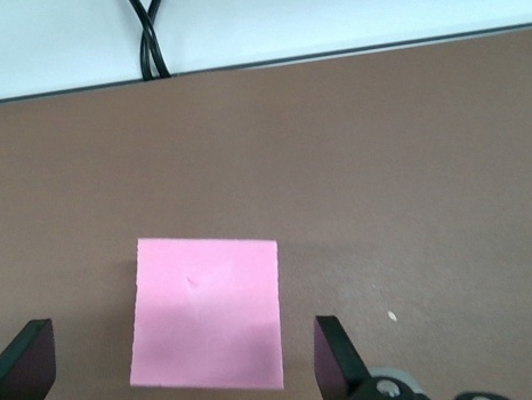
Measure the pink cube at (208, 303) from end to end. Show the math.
Physical size ≈ 6.2 cm
Edge pixels: (206, 387), (210, 239)
Size in pixels = √((210 - 206)² + (387 - 239)²) = 148 px
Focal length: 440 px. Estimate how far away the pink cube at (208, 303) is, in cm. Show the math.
Distance = focal length × physical size / size in pixels = 440 × 6.2 / 148 = 18.4 cm
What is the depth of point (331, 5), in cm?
31.2
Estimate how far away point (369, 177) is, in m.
0.260
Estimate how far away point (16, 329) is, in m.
0.245
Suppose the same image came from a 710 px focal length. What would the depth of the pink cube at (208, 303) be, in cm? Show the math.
Distance = focal length × physical size / size in pixels = 710 × 6.2 / 148 = 29.7 cm
